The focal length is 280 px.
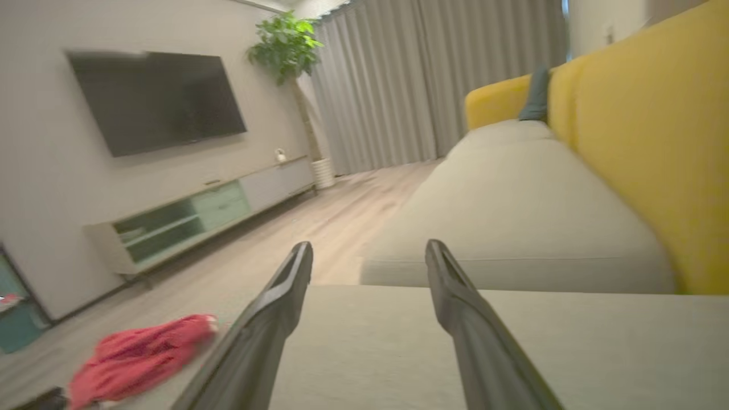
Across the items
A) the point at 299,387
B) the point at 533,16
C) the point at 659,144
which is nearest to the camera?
the point at 299,387

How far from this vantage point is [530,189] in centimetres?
69.4

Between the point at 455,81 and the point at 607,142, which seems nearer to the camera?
the point at 607,142

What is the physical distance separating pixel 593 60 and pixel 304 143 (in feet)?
10.758

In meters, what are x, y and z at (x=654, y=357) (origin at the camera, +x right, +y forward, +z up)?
(0.234, 0.214, -0.106)

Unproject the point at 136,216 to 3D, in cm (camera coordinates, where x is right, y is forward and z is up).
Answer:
(-153.3, 183.9, 7.3)

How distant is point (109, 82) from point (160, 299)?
1.616 metres

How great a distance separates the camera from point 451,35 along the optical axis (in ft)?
10.231

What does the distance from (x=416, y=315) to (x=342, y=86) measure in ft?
13.398

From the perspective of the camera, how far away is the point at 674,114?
423 mm

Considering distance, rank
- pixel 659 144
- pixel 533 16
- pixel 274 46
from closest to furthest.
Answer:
pixel 659 144 < pixel 533 16 < pixel 274 46

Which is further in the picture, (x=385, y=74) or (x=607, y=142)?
(x=385, y=74)

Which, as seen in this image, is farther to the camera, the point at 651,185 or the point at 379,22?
the point at 379,22

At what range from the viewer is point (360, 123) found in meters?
3.962

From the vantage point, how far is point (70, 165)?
1.757 m

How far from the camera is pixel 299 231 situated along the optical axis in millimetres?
2169

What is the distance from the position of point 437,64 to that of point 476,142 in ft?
6.961

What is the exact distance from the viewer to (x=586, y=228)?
484mm

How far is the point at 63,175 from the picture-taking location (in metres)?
1.720

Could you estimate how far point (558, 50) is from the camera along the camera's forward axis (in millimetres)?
2778

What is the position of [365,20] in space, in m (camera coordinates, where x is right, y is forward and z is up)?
(-0.002, 3.401, 2.558)

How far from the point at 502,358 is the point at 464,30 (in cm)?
386.8

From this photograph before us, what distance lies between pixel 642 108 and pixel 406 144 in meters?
3.391
